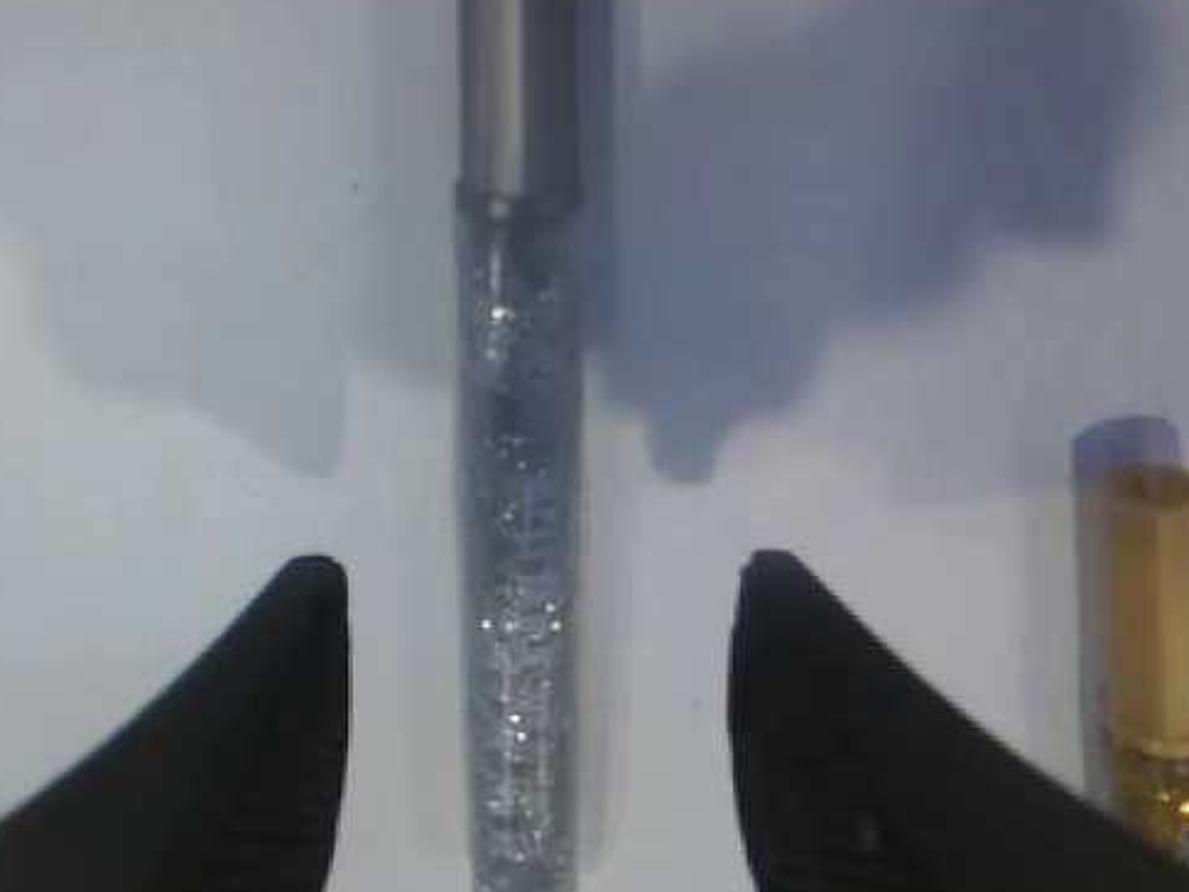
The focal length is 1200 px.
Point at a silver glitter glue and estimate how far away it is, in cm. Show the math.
Location: (523, 506)
Edge pixels: (459, 403), (582, 403)
Apparent size = 582 - 459 = 123 px
Physical size ≈ 1.4 cm
Distance from the camera = focal length * physical size / apparent size = 1200 * 1.4 / 123 = 13.7 cm
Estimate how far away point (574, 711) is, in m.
0.16
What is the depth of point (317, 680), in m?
0.10
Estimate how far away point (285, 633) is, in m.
0.10
